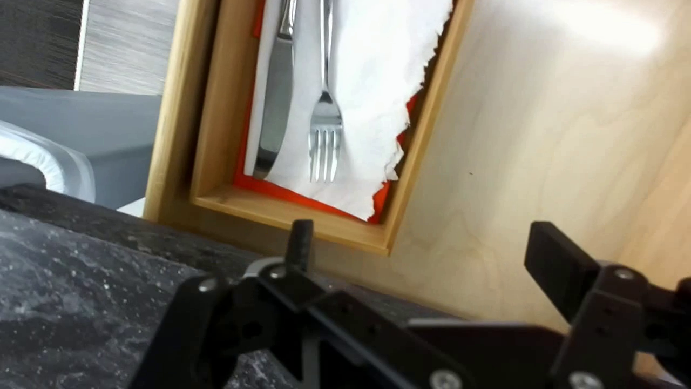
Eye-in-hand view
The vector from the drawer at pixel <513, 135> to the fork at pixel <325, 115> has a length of 15.2 cm.
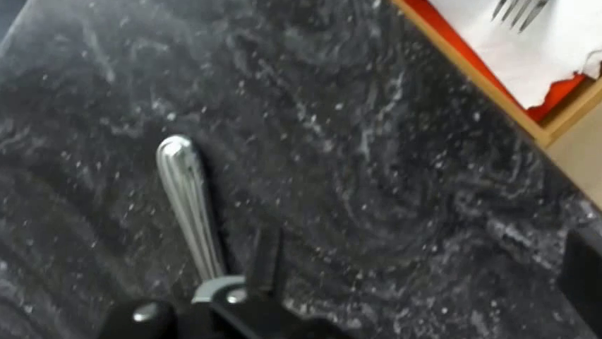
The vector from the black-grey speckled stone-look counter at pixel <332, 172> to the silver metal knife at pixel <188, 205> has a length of 7.0 cm.
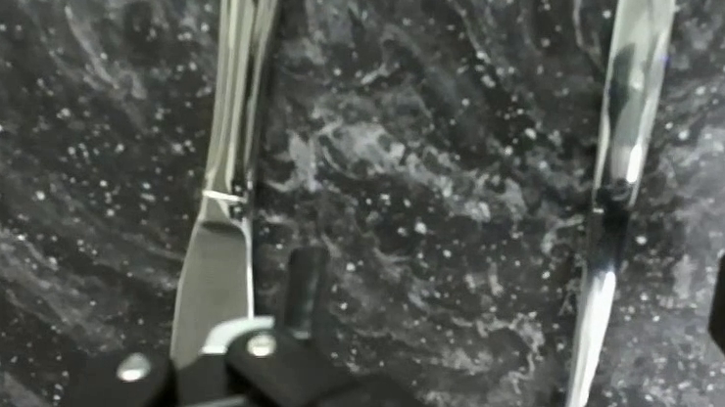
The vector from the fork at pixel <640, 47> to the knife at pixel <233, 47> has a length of 9.0 cm.
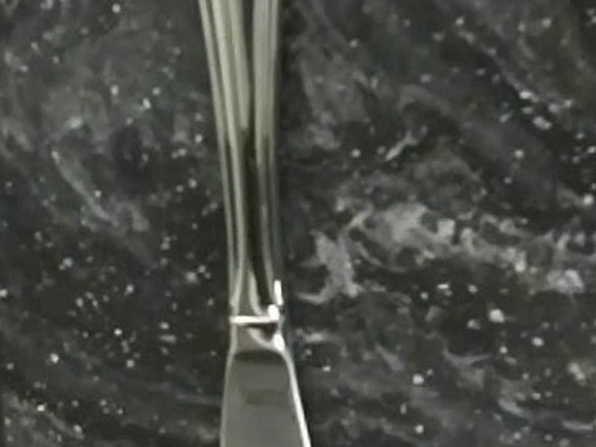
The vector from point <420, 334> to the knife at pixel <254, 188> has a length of 4.4 cm.
